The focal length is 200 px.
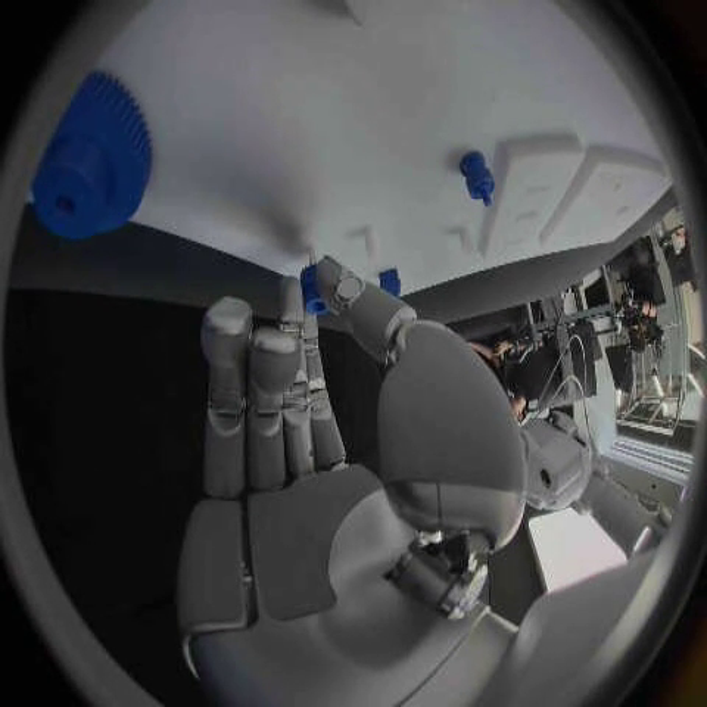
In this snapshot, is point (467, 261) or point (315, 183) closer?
point (315, 183)

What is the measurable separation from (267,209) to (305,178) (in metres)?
0.026

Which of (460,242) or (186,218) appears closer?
(186,218)

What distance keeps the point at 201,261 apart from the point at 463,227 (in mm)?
194

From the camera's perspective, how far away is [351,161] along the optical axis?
72mm

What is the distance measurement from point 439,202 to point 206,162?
0.398ft

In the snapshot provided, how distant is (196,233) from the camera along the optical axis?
0.086 m

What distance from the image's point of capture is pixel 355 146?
2.56 inches

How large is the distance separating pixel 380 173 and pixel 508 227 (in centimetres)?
11.2

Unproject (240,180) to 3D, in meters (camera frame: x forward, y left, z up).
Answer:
(0.067, 0.047, 0.061)

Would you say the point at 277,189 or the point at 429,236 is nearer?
the point at 277,189

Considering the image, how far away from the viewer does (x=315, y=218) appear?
0.103 meters

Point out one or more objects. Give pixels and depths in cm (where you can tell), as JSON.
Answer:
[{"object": "blue gear", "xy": [93, 155]}, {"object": "blue peg", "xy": [476, 176], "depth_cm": 6.6}]

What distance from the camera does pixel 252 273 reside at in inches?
5.95

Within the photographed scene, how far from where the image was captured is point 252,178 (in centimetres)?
6.9

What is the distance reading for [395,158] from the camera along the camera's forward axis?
7.2 cm

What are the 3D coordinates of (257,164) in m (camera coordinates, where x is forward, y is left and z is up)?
(0.063, 0.037, 0.062)

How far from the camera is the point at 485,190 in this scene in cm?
6.7
